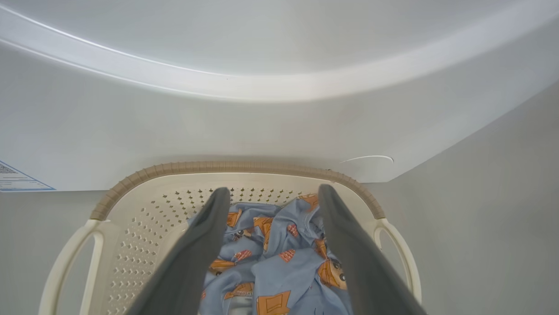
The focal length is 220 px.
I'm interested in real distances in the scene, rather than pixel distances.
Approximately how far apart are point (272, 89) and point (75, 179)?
0.266m

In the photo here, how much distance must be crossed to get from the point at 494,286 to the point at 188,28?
59.9 centimetres

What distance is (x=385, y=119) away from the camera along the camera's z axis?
0.706 feet

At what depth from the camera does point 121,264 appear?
0.707ft

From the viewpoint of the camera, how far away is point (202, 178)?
0.240 m

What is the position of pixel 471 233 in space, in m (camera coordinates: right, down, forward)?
(0.373, 0.149, 0.427)

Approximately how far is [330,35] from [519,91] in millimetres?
193

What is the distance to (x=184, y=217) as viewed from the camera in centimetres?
29.2

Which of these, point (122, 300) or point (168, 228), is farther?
point (168, 228)

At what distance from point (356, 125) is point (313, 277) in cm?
17.4

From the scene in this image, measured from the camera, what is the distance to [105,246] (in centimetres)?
19.3

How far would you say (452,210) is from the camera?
1.455ft

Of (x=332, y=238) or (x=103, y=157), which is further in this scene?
(x=103, y=157)

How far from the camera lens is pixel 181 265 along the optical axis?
2.79 inches

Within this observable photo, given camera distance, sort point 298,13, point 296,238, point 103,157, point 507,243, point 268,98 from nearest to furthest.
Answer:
point 298,13 → point 268,98 → point 103,157 → point 296,238 → point 507,243

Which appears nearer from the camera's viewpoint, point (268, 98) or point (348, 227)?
point (348, 227)

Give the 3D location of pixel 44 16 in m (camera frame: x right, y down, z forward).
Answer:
(-0.124, -0.074, 0.108)

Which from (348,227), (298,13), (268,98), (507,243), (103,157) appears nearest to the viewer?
(348,227)

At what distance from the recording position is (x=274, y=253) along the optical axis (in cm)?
26.5

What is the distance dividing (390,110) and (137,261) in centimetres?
30.0

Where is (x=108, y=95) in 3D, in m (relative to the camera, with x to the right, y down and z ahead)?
(-0.114, -0.041, 0.145)

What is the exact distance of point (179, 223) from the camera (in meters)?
0.291

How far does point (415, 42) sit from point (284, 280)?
0.815 ft
